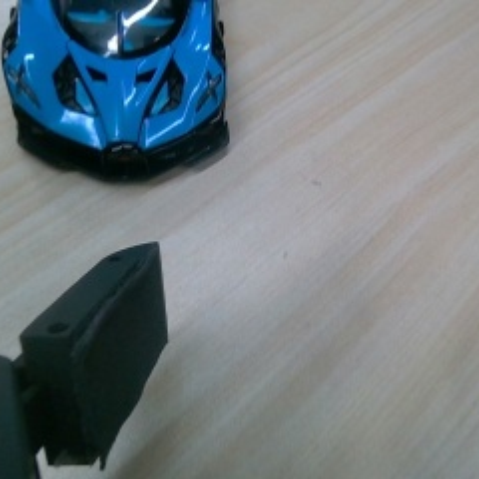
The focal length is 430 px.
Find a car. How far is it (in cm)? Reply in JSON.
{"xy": [116, 80], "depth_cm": 13.5}
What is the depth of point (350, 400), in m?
0.129
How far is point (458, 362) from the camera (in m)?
0.141
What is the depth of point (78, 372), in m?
0.062
